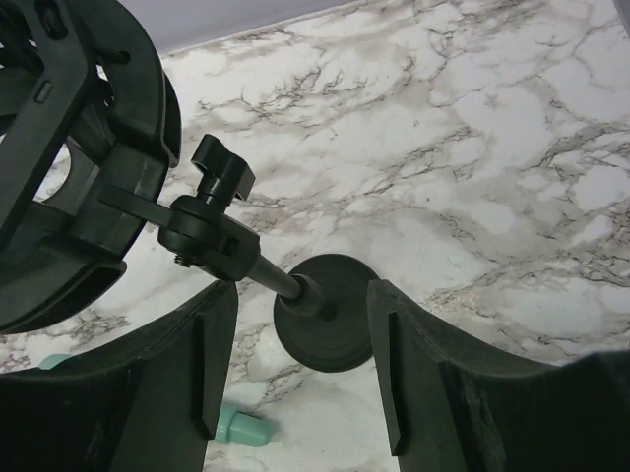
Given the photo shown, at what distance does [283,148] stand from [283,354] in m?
0.215

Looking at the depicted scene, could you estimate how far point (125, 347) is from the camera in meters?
0.082

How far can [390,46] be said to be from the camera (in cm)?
43.1

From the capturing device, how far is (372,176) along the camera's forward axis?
396mm

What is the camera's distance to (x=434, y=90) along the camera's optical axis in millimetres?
408

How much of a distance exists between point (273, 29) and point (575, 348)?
464 mm

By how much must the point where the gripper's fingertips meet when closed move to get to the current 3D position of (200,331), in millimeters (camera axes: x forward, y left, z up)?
(-48, 25, -5)

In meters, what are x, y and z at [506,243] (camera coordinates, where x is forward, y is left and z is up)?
(0.357, -0.175, -0.005)

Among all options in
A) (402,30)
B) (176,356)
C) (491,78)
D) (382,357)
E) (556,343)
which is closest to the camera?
(176,356)

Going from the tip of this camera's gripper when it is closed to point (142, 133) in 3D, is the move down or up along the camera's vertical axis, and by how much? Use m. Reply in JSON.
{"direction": "up", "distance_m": 0.047}

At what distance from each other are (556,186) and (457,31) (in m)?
0.201

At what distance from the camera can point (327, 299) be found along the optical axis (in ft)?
1.142

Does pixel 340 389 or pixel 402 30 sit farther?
pixel 402 30

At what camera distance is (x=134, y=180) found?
0.106 metres

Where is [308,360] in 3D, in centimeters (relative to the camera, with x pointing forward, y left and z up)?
(35.7, 0.8, -11.3)

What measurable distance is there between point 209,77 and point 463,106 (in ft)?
0.970

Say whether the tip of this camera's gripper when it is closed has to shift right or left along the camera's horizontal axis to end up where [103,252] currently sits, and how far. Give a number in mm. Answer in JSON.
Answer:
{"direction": "left", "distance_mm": 50}

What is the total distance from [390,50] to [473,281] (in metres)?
0.268

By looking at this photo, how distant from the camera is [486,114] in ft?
1.283

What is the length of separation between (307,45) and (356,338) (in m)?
0.336

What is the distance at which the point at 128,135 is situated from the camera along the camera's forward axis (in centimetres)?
10.2

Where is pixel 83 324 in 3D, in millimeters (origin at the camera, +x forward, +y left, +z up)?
(414, 253, -93)

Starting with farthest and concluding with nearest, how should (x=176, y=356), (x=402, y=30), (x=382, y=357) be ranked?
(x=402, y=30), (x=382, y=357), (x=176, y=356)

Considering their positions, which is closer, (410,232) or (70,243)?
(70,243)

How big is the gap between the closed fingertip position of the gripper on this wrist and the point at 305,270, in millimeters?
224

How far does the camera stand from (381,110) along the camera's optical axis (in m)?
0.413

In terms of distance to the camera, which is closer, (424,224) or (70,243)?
(70,243)
